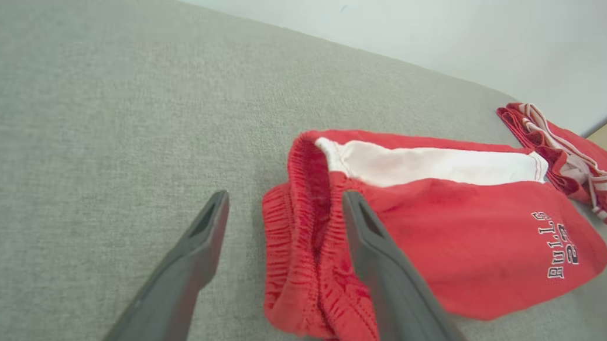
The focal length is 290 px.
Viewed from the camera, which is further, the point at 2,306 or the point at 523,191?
the point at 523,191

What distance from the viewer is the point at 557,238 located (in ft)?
0.764

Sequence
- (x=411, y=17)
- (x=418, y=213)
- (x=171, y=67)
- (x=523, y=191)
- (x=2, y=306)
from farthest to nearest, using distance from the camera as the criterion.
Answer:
1. (x=411, y=17)
2. (x=523, y=191)
3. (x=171, y=67)
4. (x=418, y=213)
5. (x=2, y=306)

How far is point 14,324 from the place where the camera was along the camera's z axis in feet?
0.312

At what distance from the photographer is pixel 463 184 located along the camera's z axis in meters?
0.219

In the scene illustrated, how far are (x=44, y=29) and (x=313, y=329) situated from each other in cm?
25.9

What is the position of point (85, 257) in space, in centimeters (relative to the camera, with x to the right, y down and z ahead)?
(-9.4, 3.8, 11.6)

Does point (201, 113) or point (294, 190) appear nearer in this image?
point (294, 190)

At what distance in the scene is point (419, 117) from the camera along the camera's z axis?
1.009ft

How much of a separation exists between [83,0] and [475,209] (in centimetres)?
35.1

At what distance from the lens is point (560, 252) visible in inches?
8.97

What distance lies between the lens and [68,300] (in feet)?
0.347

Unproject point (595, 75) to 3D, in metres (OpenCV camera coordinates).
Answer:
(0.908, -0.296, 0.908)

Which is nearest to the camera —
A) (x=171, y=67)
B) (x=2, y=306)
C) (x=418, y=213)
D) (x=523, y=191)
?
(x=2, y=306)

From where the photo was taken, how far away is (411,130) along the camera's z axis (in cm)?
28.2

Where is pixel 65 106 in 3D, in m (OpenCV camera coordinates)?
(-0.136, -0.036, 0.151)

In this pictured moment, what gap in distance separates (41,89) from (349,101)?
0.754ft

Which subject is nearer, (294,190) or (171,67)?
(294,190)

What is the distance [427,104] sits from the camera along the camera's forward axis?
1.133ft

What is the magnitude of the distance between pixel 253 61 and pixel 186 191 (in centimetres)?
15.2

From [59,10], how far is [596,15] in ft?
3.549

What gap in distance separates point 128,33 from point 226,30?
0.303 feet

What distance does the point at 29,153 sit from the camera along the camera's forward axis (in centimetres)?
12.9
